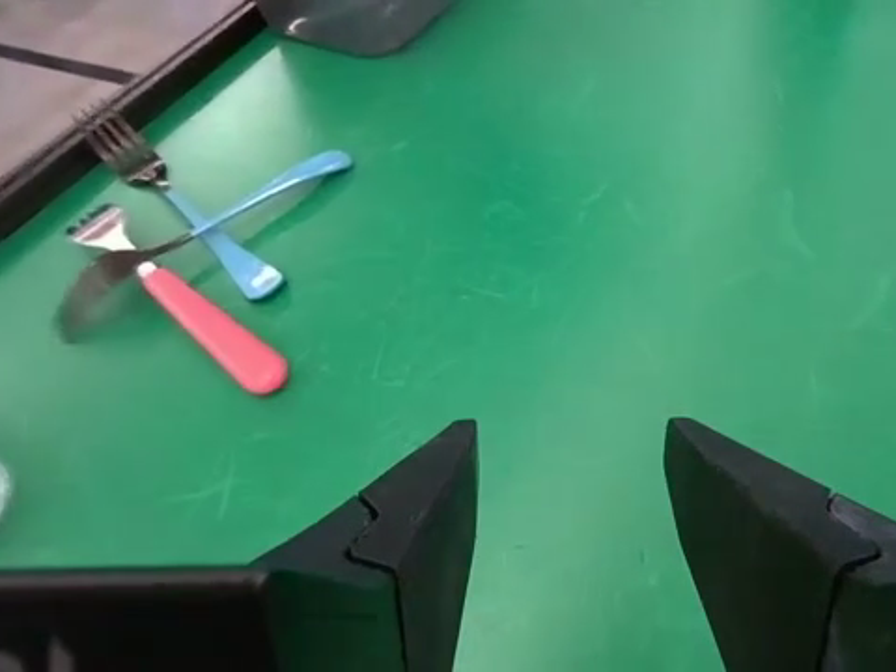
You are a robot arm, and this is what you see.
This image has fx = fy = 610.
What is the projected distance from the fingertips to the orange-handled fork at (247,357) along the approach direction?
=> 14.8 cm.
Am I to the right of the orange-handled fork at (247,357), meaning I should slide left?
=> yep
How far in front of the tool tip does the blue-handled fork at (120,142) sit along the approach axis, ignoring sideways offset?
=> 29.1 cm ahead.
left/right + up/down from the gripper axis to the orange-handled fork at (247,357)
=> The gripper should go 12.9 cm left and 4.1 cm down.
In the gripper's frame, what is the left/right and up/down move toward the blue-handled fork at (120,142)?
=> The sideways and vertical offset from the gripper's axis to the blue-handled fork at (120,142) is 25.6 cm left and 4.5 cm up.
